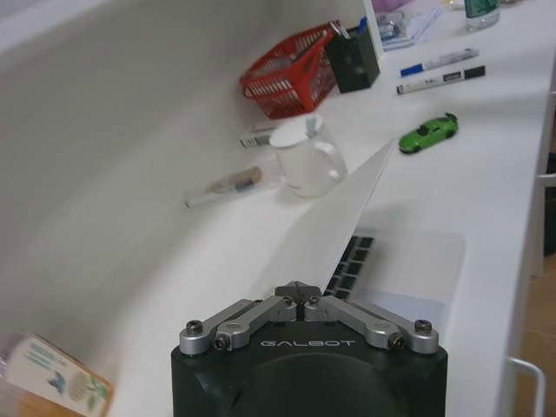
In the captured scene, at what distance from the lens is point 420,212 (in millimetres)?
402

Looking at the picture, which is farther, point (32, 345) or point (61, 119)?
point (61, 119)

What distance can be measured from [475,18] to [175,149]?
0.673 meters

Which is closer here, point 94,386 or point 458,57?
point 94,386

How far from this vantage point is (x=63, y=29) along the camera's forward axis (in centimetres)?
36.7

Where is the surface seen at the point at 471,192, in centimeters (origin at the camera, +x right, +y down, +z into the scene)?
(22.0, -2.4, 39.0)

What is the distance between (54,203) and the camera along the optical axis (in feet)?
1.731

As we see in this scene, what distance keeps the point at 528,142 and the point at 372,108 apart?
292mm

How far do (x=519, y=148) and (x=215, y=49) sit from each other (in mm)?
612

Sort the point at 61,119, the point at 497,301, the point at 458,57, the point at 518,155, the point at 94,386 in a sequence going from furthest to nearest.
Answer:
the point at 458,57 > the point at 61,119 > the point at 518,155 > the point at 94,386 > the point at 497,301

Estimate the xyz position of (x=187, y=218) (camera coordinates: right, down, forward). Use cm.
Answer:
(-17.1, 1.0, 63.9)

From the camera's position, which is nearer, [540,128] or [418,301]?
[418,301]

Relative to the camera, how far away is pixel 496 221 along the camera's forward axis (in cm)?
34.8

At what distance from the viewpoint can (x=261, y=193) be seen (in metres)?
0.589

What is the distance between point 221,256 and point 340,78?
472 mm

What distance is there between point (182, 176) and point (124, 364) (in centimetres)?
38.2

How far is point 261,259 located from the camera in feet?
1.522

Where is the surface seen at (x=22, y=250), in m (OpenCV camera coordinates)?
(-0.378, 0.055, 0.500)

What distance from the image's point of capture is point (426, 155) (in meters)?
0.476

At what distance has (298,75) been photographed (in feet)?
2.258

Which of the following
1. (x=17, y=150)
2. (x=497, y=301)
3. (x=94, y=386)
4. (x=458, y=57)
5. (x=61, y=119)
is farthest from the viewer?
(x=458, y=57)

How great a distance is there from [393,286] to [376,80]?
54.2 cm

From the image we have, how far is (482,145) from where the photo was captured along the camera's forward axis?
44.0 cm
